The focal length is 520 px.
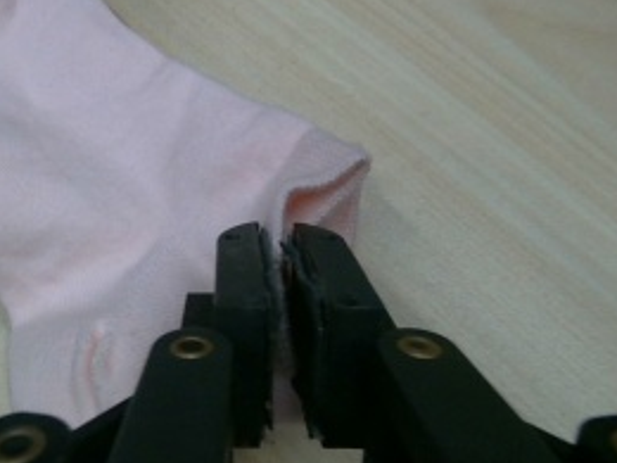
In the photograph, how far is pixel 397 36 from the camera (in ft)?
0.531

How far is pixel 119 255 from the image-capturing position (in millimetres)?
106

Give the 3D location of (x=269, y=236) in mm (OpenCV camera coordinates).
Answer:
(-8, 1, 99)

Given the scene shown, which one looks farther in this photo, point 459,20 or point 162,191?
point 459,20

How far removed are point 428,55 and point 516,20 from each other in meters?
0.030

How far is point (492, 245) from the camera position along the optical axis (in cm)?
13.9

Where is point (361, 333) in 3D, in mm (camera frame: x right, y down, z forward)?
(7, 14, 74)

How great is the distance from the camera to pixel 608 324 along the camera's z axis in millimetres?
133

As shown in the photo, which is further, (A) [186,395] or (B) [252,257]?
(B) [252,257]

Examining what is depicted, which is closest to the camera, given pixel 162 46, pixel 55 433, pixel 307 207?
pixel 55 433

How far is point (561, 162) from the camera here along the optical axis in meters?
0.148

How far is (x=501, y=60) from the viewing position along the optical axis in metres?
0.160

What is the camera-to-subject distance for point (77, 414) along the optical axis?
91mm

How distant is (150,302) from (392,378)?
54 millimetres

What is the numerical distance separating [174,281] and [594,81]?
132 mm

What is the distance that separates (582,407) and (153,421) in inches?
4.24

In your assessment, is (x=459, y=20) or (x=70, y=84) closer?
(x=70, y=84)

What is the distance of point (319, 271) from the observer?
0.082m

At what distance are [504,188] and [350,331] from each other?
88 millimetres

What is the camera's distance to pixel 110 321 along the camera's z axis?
9.9 cm

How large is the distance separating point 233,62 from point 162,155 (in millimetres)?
50

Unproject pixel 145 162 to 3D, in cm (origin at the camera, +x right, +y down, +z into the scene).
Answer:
(-3.9, -1.7, 12.0)

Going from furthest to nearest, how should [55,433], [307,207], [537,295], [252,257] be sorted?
1. [537,295]
2. [307,207]
3. [252,257]
4. [55,433]
